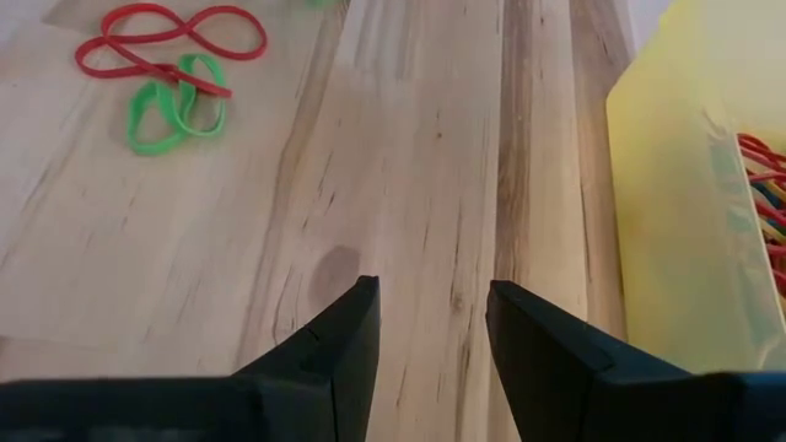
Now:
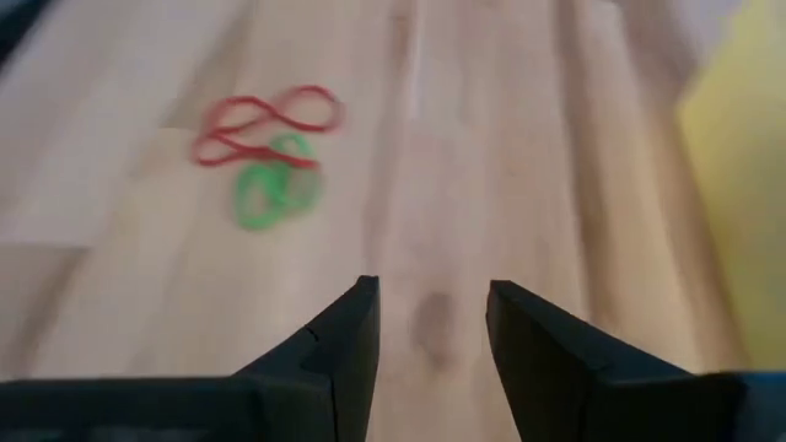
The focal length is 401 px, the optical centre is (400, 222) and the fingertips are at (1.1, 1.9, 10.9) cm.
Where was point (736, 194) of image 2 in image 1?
[645, 188]
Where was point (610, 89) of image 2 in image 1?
[550, 70]
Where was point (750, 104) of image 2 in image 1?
[670, 104]
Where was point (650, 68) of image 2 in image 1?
[590, 57]
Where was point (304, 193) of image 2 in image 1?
[210, 123]
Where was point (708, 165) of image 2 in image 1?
[624, 158]
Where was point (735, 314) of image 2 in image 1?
[626, 286]
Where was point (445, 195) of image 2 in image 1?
[368, 148]
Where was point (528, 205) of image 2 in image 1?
[452, 171]
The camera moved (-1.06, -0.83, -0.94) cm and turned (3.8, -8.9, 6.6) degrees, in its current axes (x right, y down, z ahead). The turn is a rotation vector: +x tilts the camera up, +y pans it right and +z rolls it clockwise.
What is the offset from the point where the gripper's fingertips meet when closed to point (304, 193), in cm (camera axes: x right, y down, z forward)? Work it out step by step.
In image 1: (210, 123)
Lens distortion: small
With the camera's turn undone = (210, 123) rotated by (-3.8, 8.9, -6.6) degrees = (276, 173)
Disparity in x = 276 - 304 = -28 px
Pixels from centre = 276 - 400 = -124 px
Depth = (focal length × move right - pixels from centre × move ahead) / disparity = (401 × (-1.06) - (-124) × (-0.94)) / (-28) = (-425.06 - 116.56) / (-28) = -541.62 / (-28) = 19.3 cm
Right of the camera = (x - centre x) × depth / focal length = (304 - 400) × 19.3 / 401 = -4.6 cm
Down from the camera = (y - centre y) × depth / focal length = (193 - 222) × 19.3 / 401 = -1.4 cm
Offset = (right, down, depth) - fingertips = (-4.6, -1.4, 19.3) - (1.1, 1.9, 10.9) = (-5.7, -3.3, 8.4) cm
Would the fingertips close on that exact spot? no
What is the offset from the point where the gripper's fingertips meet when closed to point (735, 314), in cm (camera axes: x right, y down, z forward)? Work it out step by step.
In image 1: (626, 286)
Lens distortion: small, but there's too little parallax to triangulate reliably
Depth by eye ≈ 16.7 cm
Right of the camera ≈ 14.1 cm
Down from the camera ≈ 3.9 cm
Offset = (right, down, depth) - fingertips = (14.1, 3.9, 16.7) - (1.1, 1.9, 10.9) = (13.0, 2.0, 5.8) cm
Would the fingertips close on that exact spot? no
